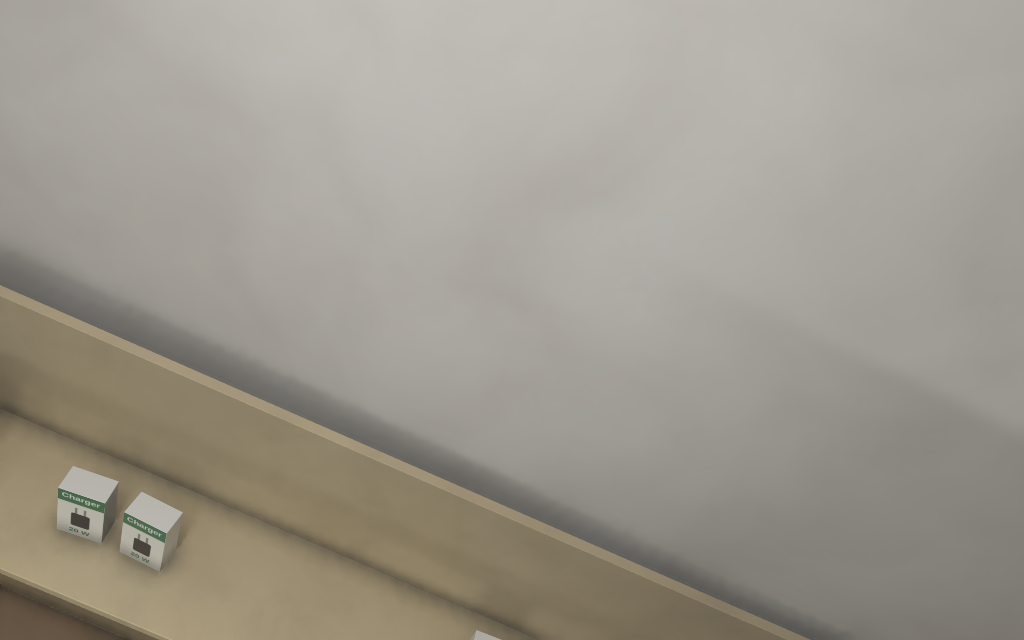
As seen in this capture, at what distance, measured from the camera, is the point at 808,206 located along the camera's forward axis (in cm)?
106.9

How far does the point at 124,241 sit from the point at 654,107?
2.859 feet

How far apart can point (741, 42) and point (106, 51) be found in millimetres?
838

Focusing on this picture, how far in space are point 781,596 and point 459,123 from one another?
973 mm

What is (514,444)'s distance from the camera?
4.742 ft

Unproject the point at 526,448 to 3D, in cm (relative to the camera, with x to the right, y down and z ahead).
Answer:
(2.4, 21.2, 144.4)

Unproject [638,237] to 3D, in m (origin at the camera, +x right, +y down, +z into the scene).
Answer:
(0.167, -0.109, 1.155)

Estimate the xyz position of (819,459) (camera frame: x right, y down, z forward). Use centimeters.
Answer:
(45.6, 20.7, 130.0)

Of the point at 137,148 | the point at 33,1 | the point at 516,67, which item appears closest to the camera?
the point at 516,67

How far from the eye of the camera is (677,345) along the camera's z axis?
1.242 meters

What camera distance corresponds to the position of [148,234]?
4.509ft

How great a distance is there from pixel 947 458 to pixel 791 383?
0.812 feet

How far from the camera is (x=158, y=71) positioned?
46.89 inches

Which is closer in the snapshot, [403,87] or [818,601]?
[403,87]

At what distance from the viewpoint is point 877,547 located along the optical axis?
137.6 centimetres

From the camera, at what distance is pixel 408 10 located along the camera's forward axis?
105.0cm

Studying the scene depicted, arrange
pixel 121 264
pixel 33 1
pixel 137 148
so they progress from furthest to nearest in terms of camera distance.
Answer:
pixel 121 264
pixel 137 148
pixel 33 1

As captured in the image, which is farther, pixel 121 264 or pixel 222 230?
pixel 121 264

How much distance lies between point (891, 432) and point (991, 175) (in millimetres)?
406

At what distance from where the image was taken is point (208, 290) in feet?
4.638

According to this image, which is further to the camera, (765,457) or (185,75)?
(765,457)

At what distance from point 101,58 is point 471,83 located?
20.85 inches

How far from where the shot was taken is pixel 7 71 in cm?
125.6
